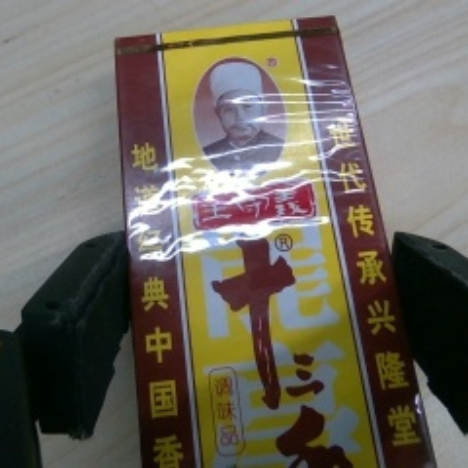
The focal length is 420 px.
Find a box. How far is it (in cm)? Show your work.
Location: (277, 385)
Endpoints: (131, 259), (384, 241)
Span in pixels = √((384 − 131)² + (259 − 241)²) = 254 px
Physical span ≈ 5.0 cm
Depth = focal length × physical span ÷ span in pixels = 420 × 5.0 ÷ 254 = 8.3 cm
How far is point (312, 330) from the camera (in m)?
0.079
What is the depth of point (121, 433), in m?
0.109
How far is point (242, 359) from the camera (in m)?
0.078
